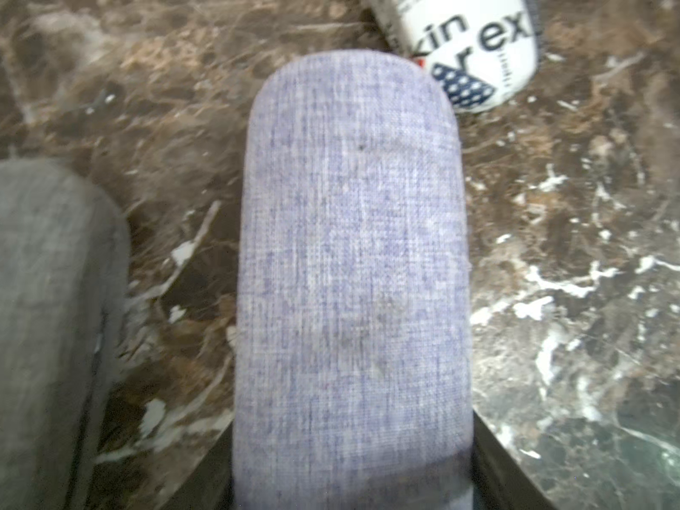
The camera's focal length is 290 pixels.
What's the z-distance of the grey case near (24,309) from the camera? Measured from the camera, the grey case near (24,309) is 8.4 cm away.
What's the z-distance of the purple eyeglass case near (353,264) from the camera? Measured from the camera, the purple eyeglass case near (353,264) is 6.7 cm away.
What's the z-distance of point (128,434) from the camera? Measured from the camera, point (128,434) is 11.0 cm away.
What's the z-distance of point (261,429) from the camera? Measured from the camera, point (261,429) is 6.3 cm away.
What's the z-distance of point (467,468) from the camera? Measured from the camera, point (467,468) is 6.5 cm away.
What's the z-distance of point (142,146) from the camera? Measured from the camera, point (142,146) is 12.5 cm away.
